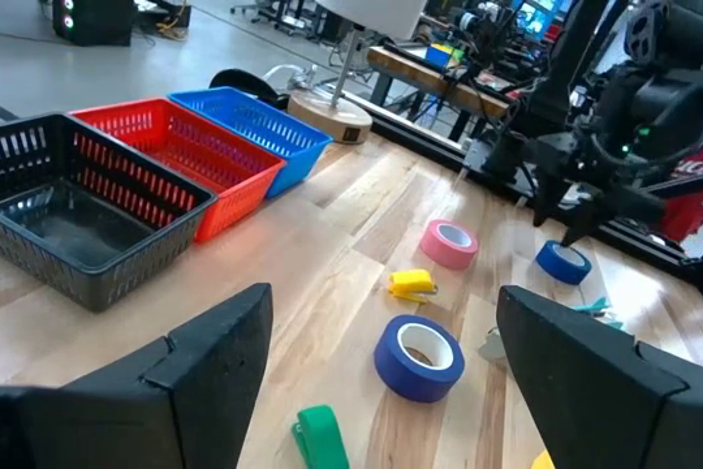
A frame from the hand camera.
To stretch a string straight from the camera to one object, which needs the shorter string, the pink tape roll located at (x=448, y=245) or the blue tape roll located at (x=422, y=382)? Format: JSON
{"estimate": "the blue tape roll"}
Consider two claims. First: the pink tape roll located at (x=448, y=245) is farther from the lens than the blue tape roll located at (x=422, y=382). Second: the blue tape roll located at (x=422, y=382) is farther from the lens than the pink tape roll located at (x=448, y=245). Which one is wrong, the first claim or the second claim? Format: JSON
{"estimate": "the second claim"}
Would telling the robot to swing its gripper rightward in the camera frame send it toward it or away from it, with respect to the pink tape roll located at (x=448, y=245)? Format: JSON
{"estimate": "toward it"}
